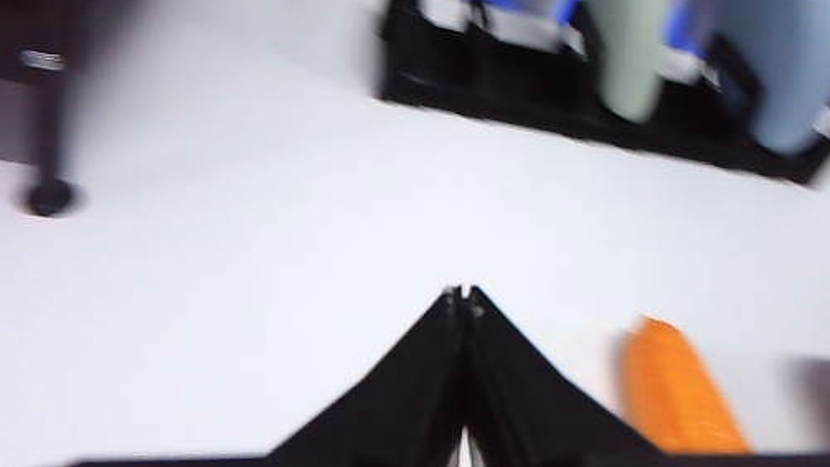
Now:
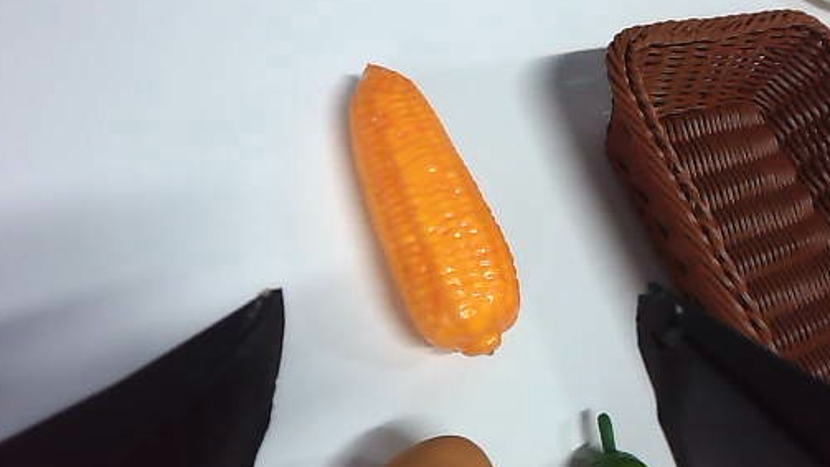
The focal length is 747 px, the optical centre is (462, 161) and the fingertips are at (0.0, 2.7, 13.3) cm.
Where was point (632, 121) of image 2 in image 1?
out of view
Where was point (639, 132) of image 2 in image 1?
out of view
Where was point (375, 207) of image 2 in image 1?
[644, 412]
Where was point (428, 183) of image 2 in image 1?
[693, 400]
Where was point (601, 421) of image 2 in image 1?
out of view
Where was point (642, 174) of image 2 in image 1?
out of view
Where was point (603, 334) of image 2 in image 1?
out of view
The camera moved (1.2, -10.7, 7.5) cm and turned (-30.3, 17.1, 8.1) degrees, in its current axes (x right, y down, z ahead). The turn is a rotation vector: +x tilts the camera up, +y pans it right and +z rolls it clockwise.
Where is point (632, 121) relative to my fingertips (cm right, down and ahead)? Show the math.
Same point in image 1: out of view, so can't triangulate
Depth by eye ≈ 35.5 cm
Right of the camera = (x - centre x) * depth / focal length = (632 - 462) * 35.5 / 747 = 8.1 cm
Down from the camera = (y - centre y) * depth / focal length = (121 - 161) * 35.5 / 747 = -1.9 cm
From the fingertips = (right, down, depth) - fingertips = (8.1, -1.9, 35.5) - (0.0, 2.7, 13.3) = (8.1, -4.6, 22.2) cm
Between the fingers? no
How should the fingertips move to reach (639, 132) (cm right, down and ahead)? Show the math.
Same point in image 1: out of view, so can't triangulate
Depth by eye ≈ 35.2 cm
Right of the camera = (x - centre x) * depth / focal length = (639 - 462) * 35.2 / 747 = 8.3 cm
Down from the camera = (y - centre y) * depth / focal length = (132 - 161) * 35.2 / 747 = -1.4 cm
From the fingertips = (right, down, depth) - fingertips = (8.3, -1.4, 35.2) - (0.0, 2.7, 13.3) = (8.3, -4.1, 21.9) cm
Between the fingers? no
